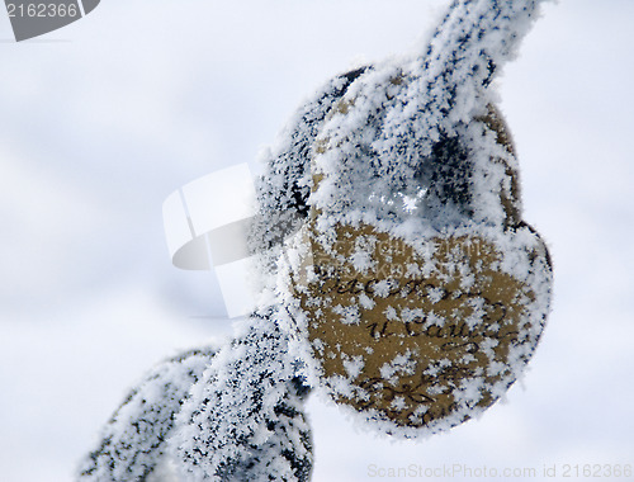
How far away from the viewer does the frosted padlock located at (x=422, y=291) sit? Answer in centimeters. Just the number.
14.8
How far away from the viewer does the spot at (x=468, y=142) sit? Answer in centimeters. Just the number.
14.6
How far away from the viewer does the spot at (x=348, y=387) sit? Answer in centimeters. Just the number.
15.7
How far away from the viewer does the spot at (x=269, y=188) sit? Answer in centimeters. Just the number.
18.9
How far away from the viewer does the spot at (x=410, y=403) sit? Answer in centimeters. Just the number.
15.6
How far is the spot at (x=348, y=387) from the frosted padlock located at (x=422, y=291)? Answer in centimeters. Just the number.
3.0
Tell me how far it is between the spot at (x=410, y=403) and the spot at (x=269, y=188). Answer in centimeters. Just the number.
7.2
